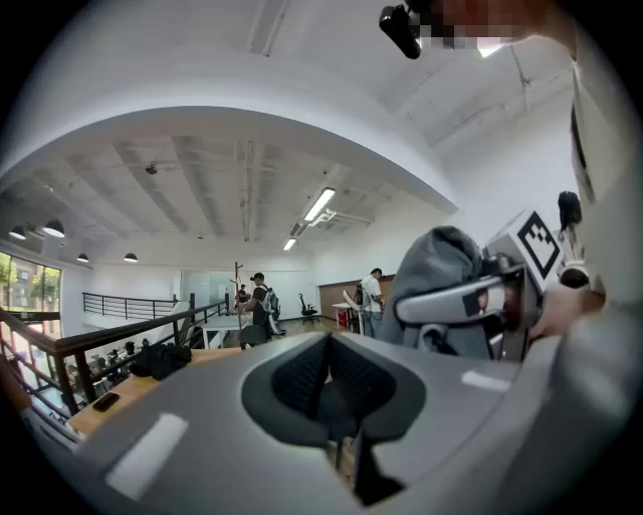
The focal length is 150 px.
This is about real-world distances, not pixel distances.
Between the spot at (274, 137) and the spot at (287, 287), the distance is 232.0 inches.
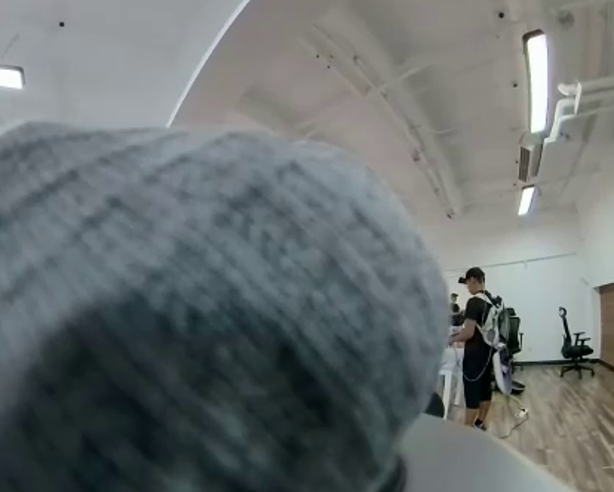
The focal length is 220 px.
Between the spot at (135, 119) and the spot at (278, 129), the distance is 71.5 inches.
